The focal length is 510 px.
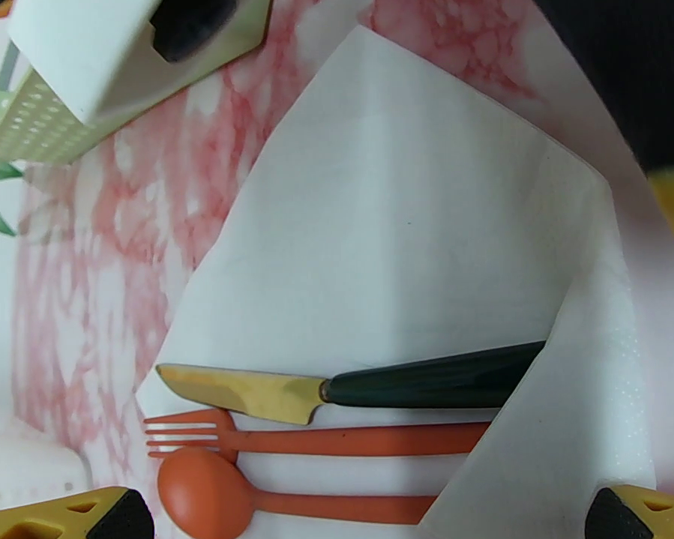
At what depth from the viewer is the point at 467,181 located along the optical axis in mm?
130

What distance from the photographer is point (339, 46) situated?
169 mm

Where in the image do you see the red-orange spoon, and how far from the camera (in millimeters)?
(206,496), 167 millimeters

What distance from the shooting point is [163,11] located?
72 millimetres

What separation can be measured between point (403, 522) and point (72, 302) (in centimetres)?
28.9

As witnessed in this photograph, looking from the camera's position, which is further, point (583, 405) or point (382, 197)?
point (382, 197)

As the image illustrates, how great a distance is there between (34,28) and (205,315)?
0.468ft

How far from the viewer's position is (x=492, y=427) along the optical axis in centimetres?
11.4

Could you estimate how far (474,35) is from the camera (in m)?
0.133

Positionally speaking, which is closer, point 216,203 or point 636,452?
point 636,452

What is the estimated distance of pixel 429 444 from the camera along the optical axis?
4.90 inches

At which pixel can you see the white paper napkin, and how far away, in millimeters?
[408, 249], 140 millimeters

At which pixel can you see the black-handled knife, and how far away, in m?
(423, 384), 0.123 m

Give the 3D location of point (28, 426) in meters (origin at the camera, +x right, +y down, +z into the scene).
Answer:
(-0.279, 0.138, 0.370)

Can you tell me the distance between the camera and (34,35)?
0.071 m

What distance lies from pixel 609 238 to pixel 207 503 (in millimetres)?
158

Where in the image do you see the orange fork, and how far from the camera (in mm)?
[319, 440], 148 mm

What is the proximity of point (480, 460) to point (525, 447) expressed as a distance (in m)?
0.013

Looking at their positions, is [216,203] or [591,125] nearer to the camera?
[591,125]

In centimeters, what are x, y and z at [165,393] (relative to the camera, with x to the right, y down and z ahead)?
(-7.9, 5.6, 21.7)

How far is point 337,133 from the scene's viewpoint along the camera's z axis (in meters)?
0.163
